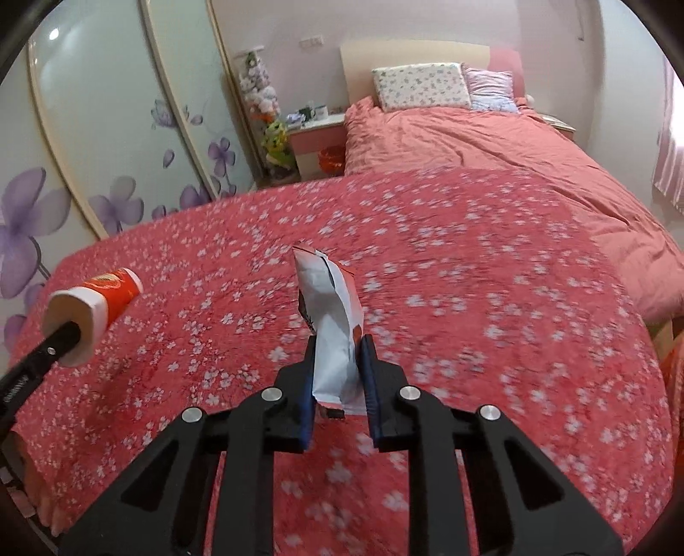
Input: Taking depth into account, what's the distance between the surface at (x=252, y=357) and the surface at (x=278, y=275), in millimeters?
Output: Approximately 79 mm
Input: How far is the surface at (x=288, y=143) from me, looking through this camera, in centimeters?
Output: Approximately 179.5 cm
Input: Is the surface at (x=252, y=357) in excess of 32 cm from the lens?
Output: No
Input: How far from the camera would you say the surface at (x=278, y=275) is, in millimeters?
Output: Approximately 228 mm
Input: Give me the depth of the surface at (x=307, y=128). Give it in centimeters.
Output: Approximately 159.8 cm
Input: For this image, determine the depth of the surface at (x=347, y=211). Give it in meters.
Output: Approximately 0.277 m
